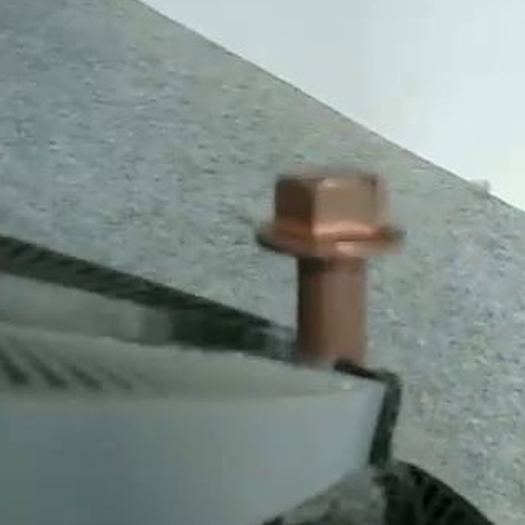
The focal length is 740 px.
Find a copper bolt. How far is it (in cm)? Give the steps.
Pixel: (330, 224)
Endpoints: (331, 174), (331, 361)
Size in pixels = 361 - 174 = 187 px
Actual size ≈ 2.7 cm
Distance from the camera = focal length × actual size / size in pixels = 740 × 2.7 / 187 = 10.7 cm
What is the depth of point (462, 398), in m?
0.324
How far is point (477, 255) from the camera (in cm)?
43.3
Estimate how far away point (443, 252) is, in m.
0.427
